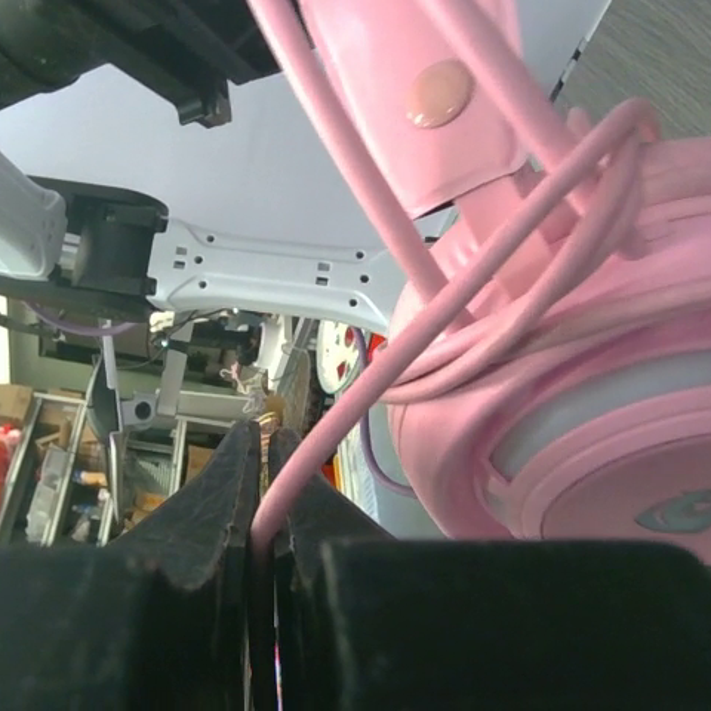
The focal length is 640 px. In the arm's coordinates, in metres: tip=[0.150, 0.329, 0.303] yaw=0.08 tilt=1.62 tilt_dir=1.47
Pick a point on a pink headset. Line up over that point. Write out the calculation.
Pink headset: at (637, 374)
Where the gripper would land: right of the image
Gap right in the image ≈ 0.051 m, ignoring height (the point only appears left of the landing spot because of the viewpoint)
Gap up in the image ≈ -0.014 m
Image right, in the arm's axes = (cos(yaw), sin(yaw)) = (cos(0.08), sin(0.08)) = (0.997, 0.080)
Image up, in the arm's axes = (-sin(yaw), cos(yaw)) = (-0.080, 0.997)
Move = gap right * image right + gap up * image up = 0.051 * (0.997, 0.080) + (-0.014) * (-0.080, 0.997) = (0.052, -0.010) m
Goal = tip + move = (0.150, 0.329) + (0.052, -0.010) = (0.202, 0.319) m
Distance to move = sqrt(0.052^2 + (-0.010)^2) = 0.053 m
Lined up before moving (within 0.02 m)? 0.053 >= 0.02, so no
